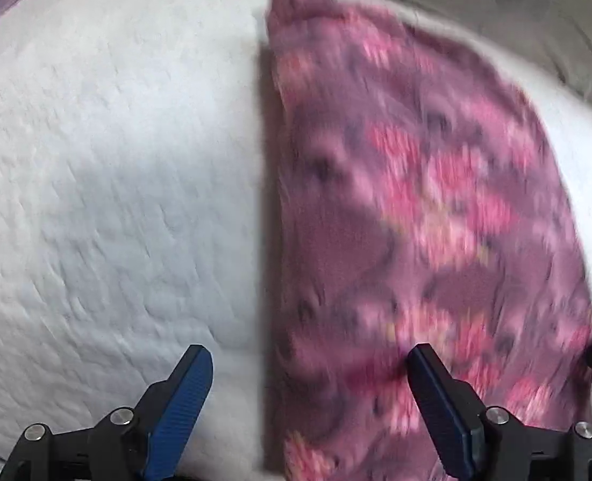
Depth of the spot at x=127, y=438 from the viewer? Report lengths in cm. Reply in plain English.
Roughly 6.0 cm from the viewpoint.
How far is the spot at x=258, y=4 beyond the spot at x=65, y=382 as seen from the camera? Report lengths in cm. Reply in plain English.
Approximately 10.4 cm.
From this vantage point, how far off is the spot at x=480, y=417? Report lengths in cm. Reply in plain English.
Depth: 6.5 cm.
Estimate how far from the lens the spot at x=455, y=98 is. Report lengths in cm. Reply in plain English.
I'd estimate 14.5 cm.
